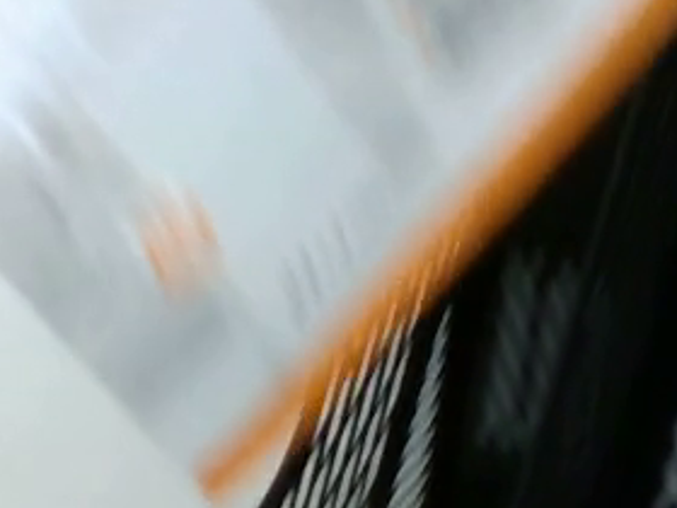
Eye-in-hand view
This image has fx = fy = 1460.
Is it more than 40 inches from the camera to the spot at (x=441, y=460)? nope
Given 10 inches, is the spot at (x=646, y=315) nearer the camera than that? nope
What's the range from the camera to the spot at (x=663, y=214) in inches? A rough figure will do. 21 inches
